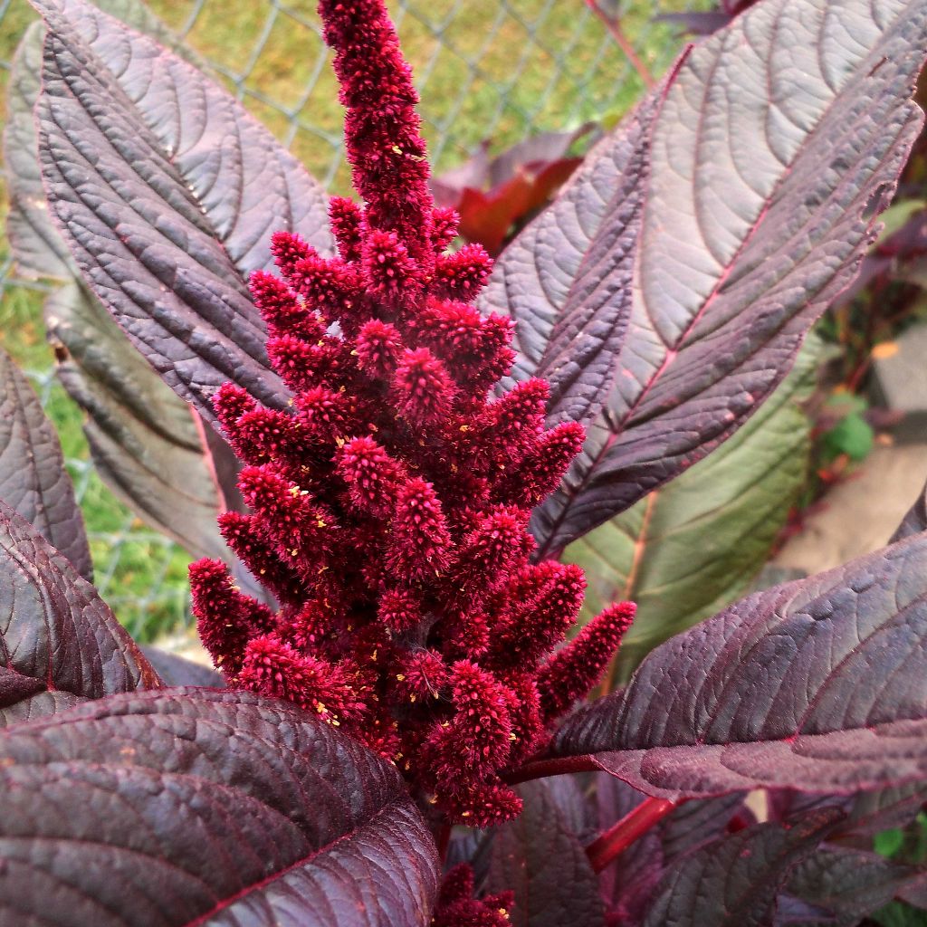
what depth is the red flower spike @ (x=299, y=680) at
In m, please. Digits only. 0.34
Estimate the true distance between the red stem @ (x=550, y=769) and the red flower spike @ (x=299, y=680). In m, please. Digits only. 0.09
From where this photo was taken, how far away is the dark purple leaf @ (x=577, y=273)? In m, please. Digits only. 0.43
